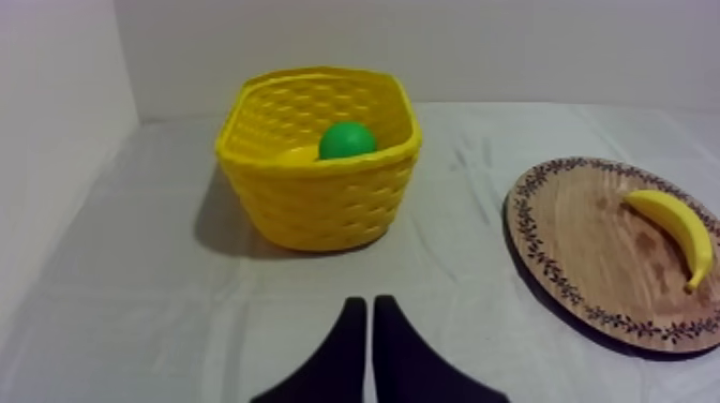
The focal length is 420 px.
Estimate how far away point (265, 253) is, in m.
0.419
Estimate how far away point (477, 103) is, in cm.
69.1
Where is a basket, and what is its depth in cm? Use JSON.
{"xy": [320, 198], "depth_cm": 35.7}
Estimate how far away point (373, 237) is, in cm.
41.6
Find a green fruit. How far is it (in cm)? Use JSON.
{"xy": [348, 140], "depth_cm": 47.5}
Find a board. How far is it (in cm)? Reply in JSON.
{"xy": [584, 241], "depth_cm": 40.4}
